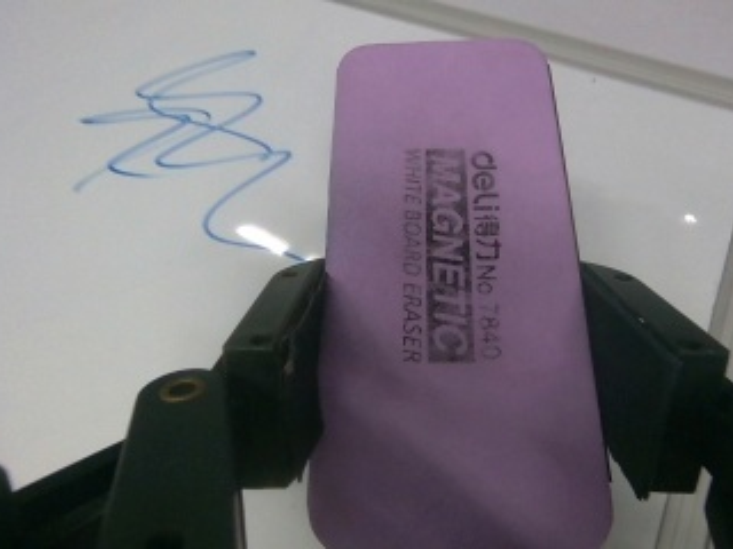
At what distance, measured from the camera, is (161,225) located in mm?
187

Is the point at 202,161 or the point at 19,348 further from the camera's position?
the point at 202,161

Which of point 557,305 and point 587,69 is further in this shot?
point 587,69

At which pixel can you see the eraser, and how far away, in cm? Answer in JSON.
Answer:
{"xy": [454, 298], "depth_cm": 8.8}

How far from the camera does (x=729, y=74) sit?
20.4cm

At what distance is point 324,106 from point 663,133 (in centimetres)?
13.5

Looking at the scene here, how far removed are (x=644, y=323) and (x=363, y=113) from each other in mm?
69

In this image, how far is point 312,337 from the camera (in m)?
0.084

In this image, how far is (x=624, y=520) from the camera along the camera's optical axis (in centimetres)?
12.3

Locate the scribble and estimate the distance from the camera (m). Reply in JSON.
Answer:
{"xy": [186, 126], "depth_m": 0.210}

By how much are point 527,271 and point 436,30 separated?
17.5 centimetres

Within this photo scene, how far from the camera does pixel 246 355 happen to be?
2.73 inches

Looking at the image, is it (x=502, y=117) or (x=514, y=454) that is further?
(x=502, y=117)

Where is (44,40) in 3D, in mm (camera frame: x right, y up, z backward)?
(-155, 114, -251)

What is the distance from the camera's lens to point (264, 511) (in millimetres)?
133

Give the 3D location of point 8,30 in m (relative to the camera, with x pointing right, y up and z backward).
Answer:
(-0.177, 0.121, -0.257)

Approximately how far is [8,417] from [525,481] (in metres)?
0.156

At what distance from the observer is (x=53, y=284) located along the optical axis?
0.589 ft

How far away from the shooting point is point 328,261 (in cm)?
9.4
